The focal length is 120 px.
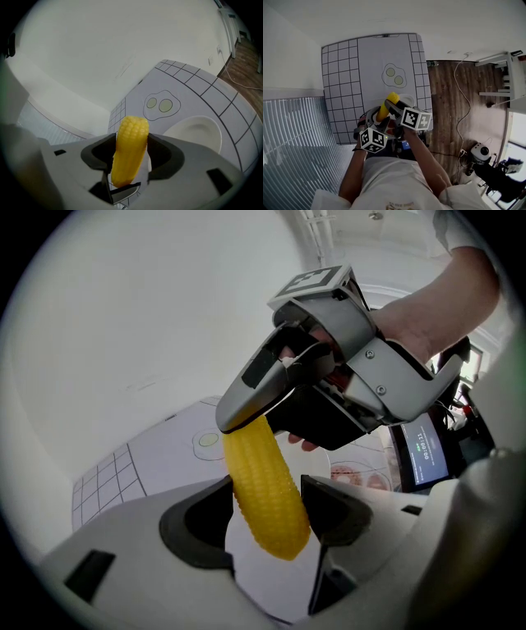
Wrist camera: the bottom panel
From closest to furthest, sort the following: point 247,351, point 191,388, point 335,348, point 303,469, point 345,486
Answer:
point 345,486, point 335,348, point 303,469, point 191,388, point 247,351

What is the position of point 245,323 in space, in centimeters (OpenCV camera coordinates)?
(-10.3, -51.4, 55.7)

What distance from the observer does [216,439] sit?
0.265 m

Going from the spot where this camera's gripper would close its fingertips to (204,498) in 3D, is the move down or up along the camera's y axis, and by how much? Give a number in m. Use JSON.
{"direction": "up", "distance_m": 0.020}

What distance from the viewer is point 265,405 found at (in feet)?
0.334

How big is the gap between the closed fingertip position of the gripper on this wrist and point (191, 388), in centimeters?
44.9

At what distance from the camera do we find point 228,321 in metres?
0.469

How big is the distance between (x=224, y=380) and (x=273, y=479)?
1.847ft

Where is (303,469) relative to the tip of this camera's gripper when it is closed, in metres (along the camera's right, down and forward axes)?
(0.055, 0.029, 0.079)

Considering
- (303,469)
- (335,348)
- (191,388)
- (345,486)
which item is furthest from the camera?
(191,388)

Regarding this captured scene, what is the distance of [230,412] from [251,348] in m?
0.686

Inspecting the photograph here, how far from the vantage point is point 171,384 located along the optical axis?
0.348 m

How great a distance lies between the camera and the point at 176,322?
0.293m

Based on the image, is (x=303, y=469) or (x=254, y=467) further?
(x=303, y=469)

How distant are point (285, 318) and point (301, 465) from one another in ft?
0.666

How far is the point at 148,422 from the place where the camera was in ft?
0.999

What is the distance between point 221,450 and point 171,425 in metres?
0.208

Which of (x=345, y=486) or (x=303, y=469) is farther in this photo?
(x=303, y=469)

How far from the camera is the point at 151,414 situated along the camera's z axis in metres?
0.308

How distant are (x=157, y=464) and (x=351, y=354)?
0.336 meters

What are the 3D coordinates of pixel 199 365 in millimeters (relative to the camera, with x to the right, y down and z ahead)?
(-248, -211, 423)

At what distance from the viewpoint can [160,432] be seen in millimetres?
290

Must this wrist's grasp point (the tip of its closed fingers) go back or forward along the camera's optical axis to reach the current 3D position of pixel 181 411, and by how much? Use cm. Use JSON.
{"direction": "forward", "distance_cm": 27.9}

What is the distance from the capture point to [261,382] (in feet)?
0.304

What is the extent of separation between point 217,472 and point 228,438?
0.146 metres

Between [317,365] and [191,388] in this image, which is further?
[191,388]

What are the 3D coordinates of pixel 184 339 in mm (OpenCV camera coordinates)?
(-277, -278, 340)
